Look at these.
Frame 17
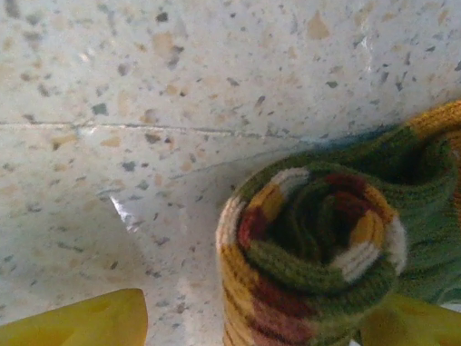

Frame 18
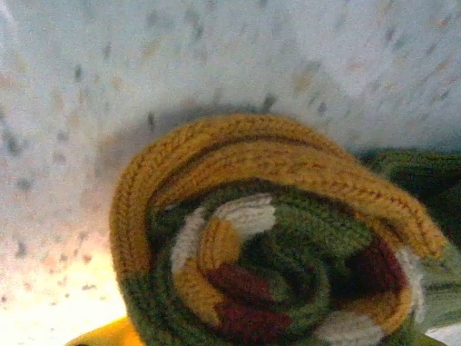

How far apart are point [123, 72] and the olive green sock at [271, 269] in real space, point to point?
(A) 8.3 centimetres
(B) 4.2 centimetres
(B) 4.2 centimetres
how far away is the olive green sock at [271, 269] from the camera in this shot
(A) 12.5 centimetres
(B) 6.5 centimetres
(B) 6.5 centimetres
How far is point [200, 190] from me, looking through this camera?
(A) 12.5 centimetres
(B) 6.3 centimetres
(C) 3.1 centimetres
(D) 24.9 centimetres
(B) 6.3 centimetres
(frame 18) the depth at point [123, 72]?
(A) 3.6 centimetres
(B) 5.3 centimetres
(B) 5.3 centimetres
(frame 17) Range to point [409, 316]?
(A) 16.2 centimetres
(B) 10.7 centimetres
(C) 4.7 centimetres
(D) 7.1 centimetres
(D) 7.1 centimetres
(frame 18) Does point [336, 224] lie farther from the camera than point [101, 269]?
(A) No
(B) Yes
(A) No
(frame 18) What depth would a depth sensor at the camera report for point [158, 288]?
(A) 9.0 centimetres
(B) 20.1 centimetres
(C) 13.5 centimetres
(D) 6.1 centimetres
(D) 6.1 centimetres
